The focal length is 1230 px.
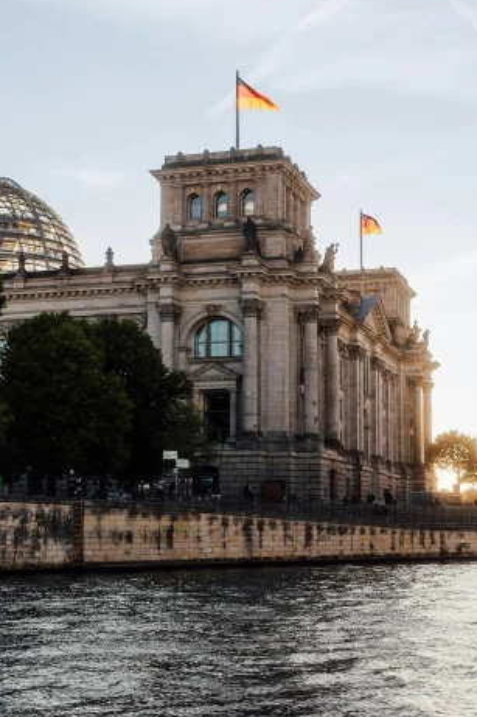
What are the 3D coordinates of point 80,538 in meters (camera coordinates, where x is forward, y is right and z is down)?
(54.03, -6.94, 7.91)

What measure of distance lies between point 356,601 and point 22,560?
58.4ft

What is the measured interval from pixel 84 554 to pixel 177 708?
3718 cm

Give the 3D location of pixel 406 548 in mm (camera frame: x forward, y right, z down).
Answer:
(75934, 10398, 11766)

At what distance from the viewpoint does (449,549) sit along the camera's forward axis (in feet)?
258

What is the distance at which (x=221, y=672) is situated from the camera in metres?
21.3

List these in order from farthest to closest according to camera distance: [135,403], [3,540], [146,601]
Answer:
1. [135,403]
2. [3,540]
3. [146,601]

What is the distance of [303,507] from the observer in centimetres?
7201

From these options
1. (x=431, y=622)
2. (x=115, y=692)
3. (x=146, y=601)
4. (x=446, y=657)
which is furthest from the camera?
(x=146, y=601)

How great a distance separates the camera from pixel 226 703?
17993 millimetres

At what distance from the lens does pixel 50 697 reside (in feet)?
61.5

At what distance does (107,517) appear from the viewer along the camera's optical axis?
2184 inches

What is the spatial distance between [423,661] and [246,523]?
130 feet

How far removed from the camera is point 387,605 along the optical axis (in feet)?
121

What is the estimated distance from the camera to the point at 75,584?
4546 centimetres

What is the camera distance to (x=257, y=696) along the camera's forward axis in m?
18.7

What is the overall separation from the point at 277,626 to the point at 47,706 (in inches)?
487

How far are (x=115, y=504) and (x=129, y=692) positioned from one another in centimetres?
3699

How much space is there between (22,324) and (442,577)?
28.7 metres

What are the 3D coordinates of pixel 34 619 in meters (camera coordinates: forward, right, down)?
(30.72, -5.07, 6.51)

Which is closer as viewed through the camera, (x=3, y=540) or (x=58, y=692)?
(x=58, y=692)

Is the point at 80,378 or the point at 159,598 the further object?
the point at 80,378

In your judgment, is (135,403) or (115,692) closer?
(115,692)
